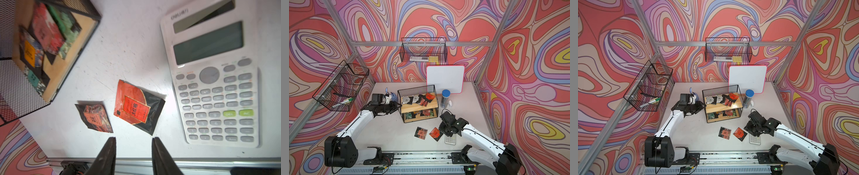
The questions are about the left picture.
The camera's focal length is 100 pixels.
Input: What left-right and up-down translation of the end effector aligns it with the calculator at <213, 90>, leaving depth alone (millimeters)?
Output: right: 94mm / up: 30mm
Input: How far across, left or right, is the darker crumpled sachet at <94, 117> from the jaws (millimeters)?
Output: left: 100mm
Input: Check whether the red-faced sachet at <137, 106> sits less than 200mm away from the jaw tips. Reply YES or NO.
Output: YES
Input: Along the gripper's pointing direction, would the darker crumpled sachet at <94, 117> lie beyond a 63mm advance? Reply YES or NO.
Output: YES
Input: Distance from the jaw tips to the calculator at <213, 90> along the approach axis (millimeters)?
Output: approx. 45mm
